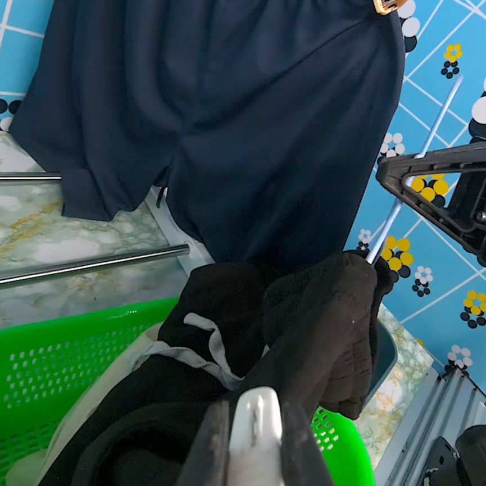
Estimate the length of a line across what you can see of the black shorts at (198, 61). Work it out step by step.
True span ≈ 45.0 cm
Opposite edges: (50, 17), (389, 120)
Apparent span = √((389 − 50)² + (120 − 17)²) = 354 px
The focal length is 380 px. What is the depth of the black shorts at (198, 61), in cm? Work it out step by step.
Depth = focal length × true span ÷ apparent span = 380 × 45.0 ÷ 354 = 48.3 cm
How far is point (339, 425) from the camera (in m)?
0.428
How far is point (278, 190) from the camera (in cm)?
48.5
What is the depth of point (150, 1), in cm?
43.1
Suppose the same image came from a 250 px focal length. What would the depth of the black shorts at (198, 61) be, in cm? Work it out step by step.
Depth = focal length × true span ÷ apparent span = 250 × 45.0 ÷ 354 = 31.8 cm
